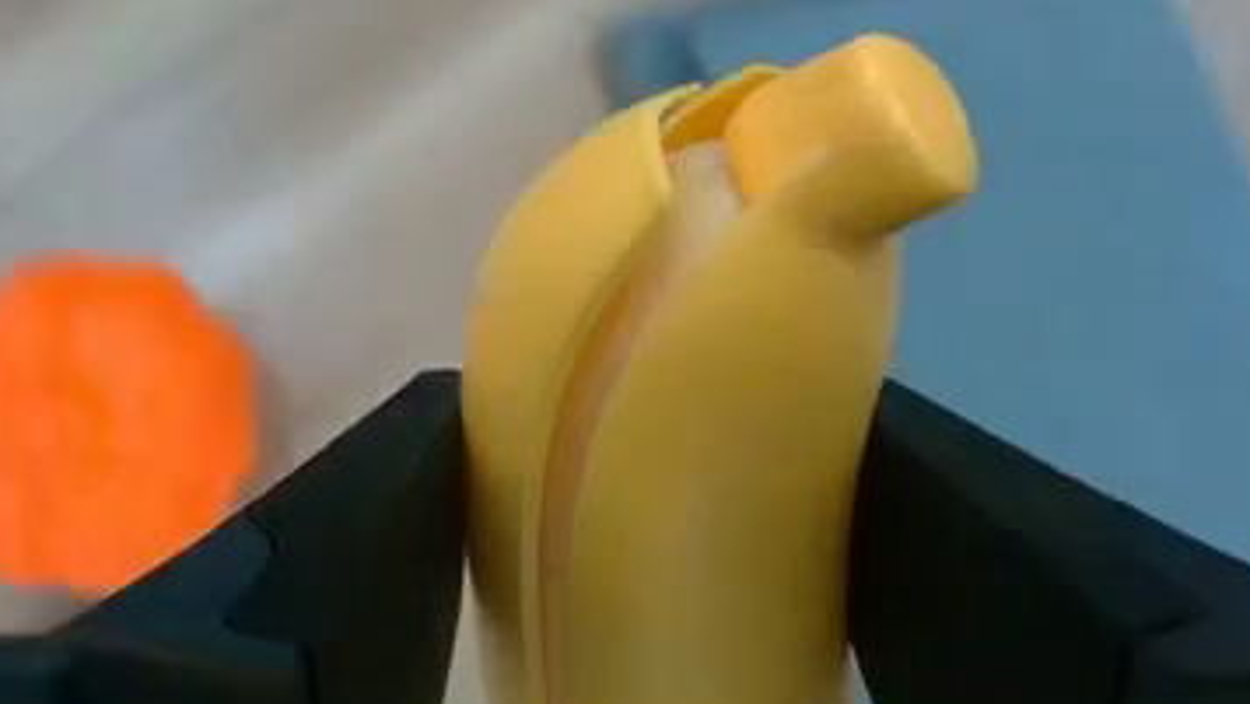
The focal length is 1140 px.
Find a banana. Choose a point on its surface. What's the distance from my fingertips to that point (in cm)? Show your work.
Where the fingertips would meet: at (635, 416), depth: about 11.0 cm
Banana: at (684, 306), depth: about 8.0 cm
Ahead = object depth - fingertip depth = 8.0 - 11.0 = -3.0 cm
Right of the fingertips: about 0.1 cm
Down from the fingertips: about -1.3 cm
Total distance = sqrt(ahead^2 + right^2 + down^2) = sqrt((-3.0)^2 + 0.1^2 + (-1.3)^2) = 3.3 cm
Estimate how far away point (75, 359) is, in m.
0.165
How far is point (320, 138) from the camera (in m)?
0.217
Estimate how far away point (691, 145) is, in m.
0.086
